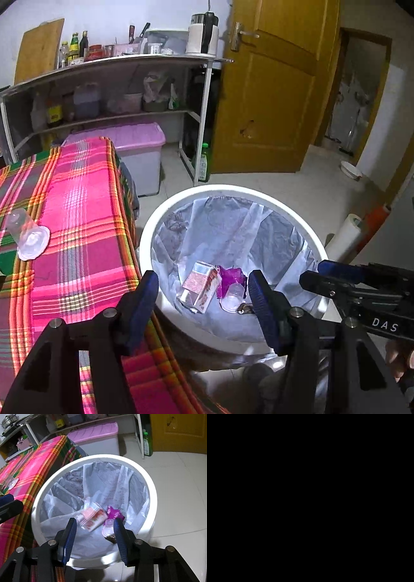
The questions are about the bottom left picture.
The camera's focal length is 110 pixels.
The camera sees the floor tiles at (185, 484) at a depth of 690 millimeters.
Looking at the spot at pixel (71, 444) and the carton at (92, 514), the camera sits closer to the carton at (92, 514).
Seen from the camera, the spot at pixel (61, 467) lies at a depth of 346 millimeters.
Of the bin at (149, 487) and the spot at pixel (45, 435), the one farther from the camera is the spot at pixel (45, 435).
